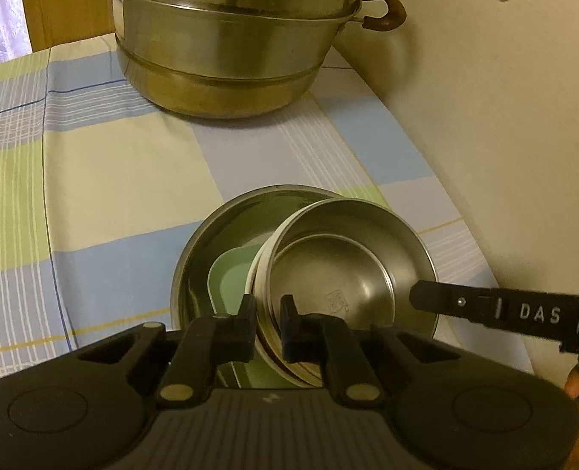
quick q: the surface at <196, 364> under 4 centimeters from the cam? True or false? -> false
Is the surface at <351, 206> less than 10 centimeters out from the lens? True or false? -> false
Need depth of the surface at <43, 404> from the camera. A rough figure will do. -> 4 centimeters
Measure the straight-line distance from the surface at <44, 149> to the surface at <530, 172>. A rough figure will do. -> 55 centimeters
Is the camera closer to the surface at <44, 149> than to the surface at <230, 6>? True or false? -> false
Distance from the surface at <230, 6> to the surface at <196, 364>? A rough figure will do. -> 25 centimeters
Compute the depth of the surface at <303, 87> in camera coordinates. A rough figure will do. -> 34 centimeters
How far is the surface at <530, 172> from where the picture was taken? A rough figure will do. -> 29 centimeters
